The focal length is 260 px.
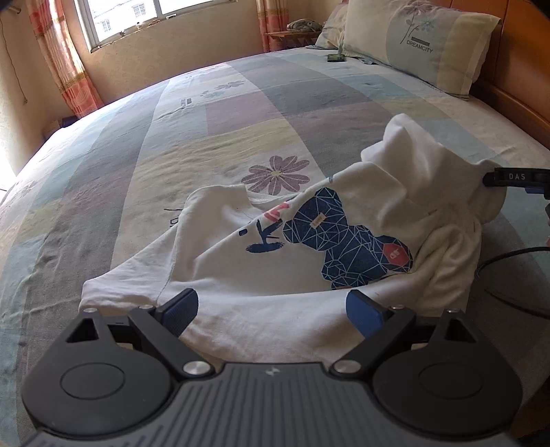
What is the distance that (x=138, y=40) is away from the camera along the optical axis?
155.0cm

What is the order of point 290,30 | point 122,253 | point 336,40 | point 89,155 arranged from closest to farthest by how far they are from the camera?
point 122,253 → point 89,155 → point 336,40 → point 290,30

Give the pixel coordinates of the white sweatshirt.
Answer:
(248,261)

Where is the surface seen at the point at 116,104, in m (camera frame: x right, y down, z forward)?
(-0.830, -0.683, 1.056)

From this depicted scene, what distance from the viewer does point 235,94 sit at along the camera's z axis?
69.1 cm

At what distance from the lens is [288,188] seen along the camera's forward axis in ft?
1.221

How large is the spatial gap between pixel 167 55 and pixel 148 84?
32.1 cm

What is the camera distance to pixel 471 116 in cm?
48.3

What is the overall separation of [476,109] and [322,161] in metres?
0.597

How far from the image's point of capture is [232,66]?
107.6 centimetres

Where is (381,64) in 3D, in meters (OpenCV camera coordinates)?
(0.442, -0.679, 0.809)

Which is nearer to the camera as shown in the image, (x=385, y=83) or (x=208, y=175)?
(x=208, y=175)

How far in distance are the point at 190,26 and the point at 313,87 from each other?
189.4cm

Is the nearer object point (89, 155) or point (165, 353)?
point (165, 353)

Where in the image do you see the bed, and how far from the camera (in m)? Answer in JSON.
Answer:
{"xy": [213, 113], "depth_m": 0.603}

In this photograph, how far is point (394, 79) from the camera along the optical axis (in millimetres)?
668

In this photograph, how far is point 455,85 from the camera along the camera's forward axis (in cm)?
55.0

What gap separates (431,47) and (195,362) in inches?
36.73

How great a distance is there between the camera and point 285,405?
0.156 ft
